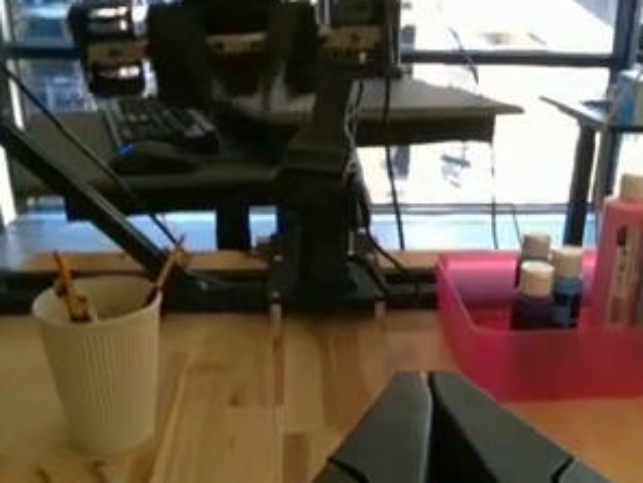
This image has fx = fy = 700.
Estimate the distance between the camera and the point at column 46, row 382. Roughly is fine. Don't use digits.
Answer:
Five hundred ninety-four millimetres.
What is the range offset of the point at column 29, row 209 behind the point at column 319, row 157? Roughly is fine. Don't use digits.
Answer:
Two thousand eight hundred fifty-four millimetres.
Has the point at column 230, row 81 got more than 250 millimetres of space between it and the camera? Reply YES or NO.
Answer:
YES.
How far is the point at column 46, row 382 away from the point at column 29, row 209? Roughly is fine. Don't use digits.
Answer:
Three thousand one hundred ninety-eight millimetres.
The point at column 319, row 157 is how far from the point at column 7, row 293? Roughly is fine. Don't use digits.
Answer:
Three hundred forty millimetres.
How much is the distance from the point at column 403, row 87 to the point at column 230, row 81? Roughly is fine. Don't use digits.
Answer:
Nine hundred fifty millimetres.
